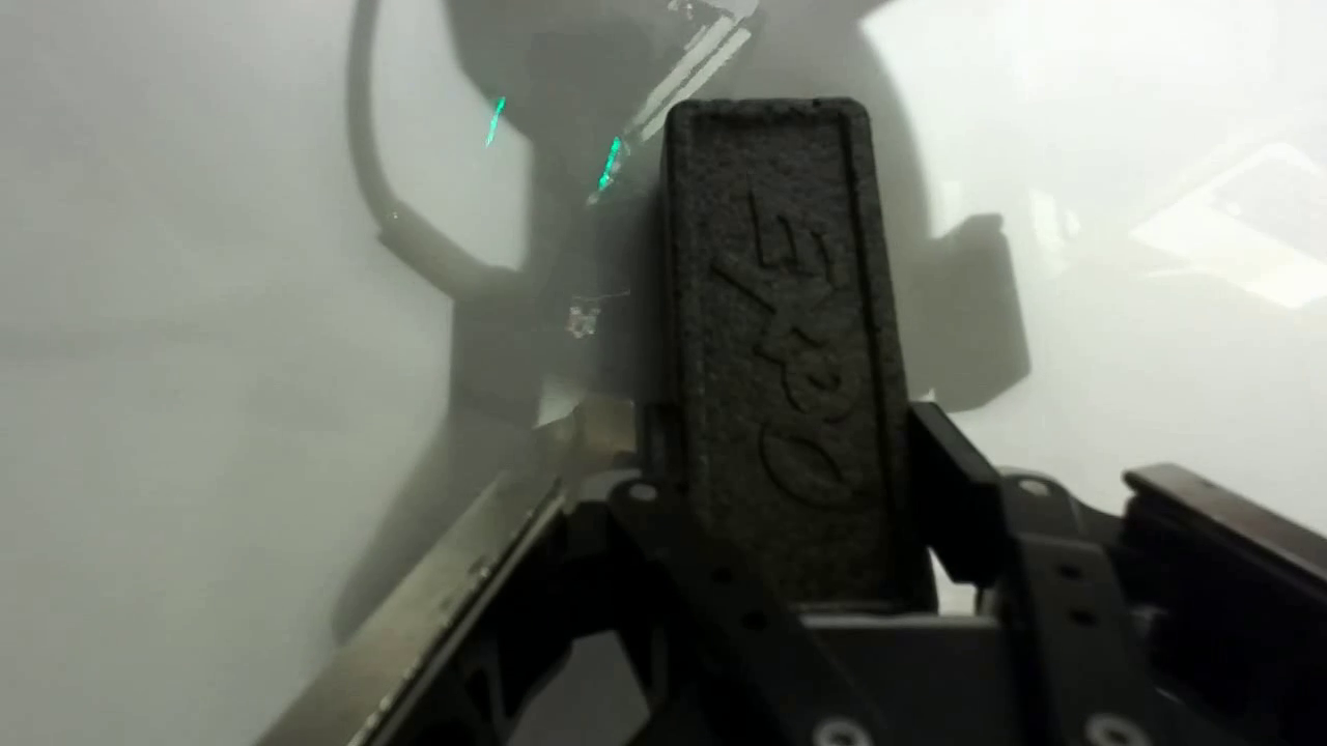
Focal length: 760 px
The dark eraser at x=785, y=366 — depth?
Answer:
15.4 cm.
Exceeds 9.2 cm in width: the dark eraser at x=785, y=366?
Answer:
No.
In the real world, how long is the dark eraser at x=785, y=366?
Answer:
10.7 cm end to end.
